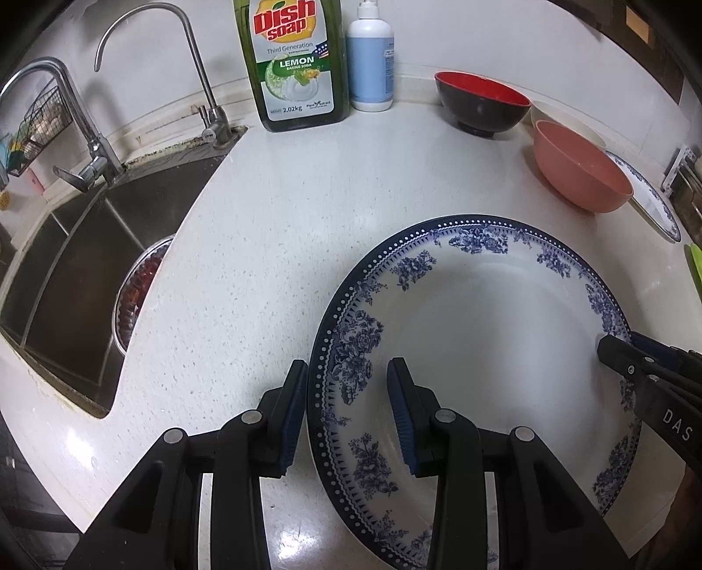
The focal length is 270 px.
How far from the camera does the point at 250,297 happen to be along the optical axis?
0.513 feet

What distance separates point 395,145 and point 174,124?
39.6 cm

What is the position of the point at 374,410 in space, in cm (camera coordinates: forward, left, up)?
(10.8, -1.1, -4.8)

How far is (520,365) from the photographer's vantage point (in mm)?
119

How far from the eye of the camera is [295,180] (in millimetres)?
214

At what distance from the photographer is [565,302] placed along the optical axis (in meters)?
0.133

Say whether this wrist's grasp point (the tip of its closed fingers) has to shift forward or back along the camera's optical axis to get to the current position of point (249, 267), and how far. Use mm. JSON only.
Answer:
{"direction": "forward", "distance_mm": 38}

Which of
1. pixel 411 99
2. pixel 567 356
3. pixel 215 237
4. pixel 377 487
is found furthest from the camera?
pixel 411 99

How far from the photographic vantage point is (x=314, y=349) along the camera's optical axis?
116mm

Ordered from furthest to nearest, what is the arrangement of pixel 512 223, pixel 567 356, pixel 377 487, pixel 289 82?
pixel 289 82, pixel 512 223, pixel 567 356, pixel 377 487

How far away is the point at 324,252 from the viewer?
0.170m

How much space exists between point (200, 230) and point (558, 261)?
0.271m

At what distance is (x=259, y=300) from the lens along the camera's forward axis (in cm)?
15.5

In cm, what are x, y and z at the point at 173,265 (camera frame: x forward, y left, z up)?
(17.7, 13.5, 2.6)

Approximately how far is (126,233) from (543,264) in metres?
0.642

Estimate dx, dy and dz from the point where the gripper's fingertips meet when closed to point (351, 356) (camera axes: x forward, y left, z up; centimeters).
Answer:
(-1.4, -0.2, 0.9)

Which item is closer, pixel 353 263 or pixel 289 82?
pixel 353 263

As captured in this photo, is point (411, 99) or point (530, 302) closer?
point (530, 302)

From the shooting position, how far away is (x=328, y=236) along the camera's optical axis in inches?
6.96

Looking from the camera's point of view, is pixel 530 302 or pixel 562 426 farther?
pixel 530 302

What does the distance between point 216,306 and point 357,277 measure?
0.299ft

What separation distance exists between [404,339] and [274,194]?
0.159 m

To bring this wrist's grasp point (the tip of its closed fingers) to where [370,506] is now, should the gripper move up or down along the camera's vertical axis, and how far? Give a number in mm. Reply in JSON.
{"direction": "down", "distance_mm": 48}

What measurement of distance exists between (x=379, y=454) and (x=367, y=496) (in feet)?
0.063

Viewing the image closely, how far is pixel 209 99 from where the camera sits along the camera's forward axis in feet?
0.800

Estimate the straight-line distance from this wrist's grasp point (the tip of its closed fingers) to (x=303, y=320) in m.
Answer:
0.037

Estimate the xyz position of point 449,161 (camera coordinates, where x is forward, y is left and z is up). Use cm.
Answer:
(22.1, -9.7, 13.0)
